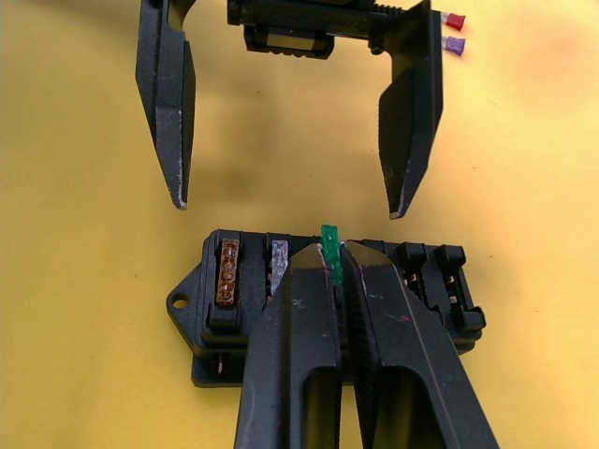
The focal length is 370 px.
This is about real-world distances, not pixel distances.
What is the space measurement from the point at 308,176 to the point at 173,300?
0.09 meters

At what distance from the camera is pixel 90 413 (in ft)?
0.35

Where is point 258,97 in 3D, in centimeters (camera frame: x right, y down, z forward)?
(-2.2, -6.7, 19.5)

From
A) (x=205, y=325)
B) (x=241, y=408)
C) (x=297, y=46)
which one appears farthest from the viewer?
(x=297, y=46)

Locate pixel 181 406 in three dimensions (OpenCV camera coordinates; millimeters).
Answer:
(-37, 57, 114)

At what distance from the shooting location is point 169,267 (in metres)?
0.14

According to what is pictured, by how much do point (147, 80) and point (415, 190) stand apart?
9.5 cm

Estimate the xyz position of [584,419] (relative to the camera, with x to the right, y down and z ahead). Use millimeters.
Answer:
(109, 74, 140)

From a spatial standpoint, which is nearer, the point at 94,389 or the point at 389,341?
the point at 389,341

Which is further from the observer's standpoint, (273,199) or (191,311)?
(273,199)

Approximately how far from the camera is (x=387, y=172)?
0.14 meters

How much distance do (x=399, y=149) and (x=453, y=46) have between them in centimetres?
19.3

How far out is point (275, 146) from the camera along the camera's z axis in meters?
0.18

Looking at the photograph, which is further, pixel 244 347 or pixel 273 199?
pixel 273 199

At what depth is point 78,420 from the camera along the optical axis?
0.345 ft

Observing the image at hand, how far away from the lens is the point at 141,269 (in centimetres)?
13.3

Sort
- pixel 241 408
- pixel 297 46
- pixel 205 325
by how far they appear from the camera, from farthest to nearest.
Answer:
pixel 297 46, pixel 205 325, pixel 241 408

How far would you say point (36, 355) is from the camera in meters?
0.11

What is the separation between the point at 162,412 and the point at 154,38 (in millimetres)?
115

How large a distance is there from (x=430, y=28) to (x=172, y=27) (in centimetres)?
8.5

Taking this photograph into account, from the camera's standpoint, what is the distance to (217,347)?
10.9 centimetres

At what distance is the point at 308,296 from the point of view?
0.07m
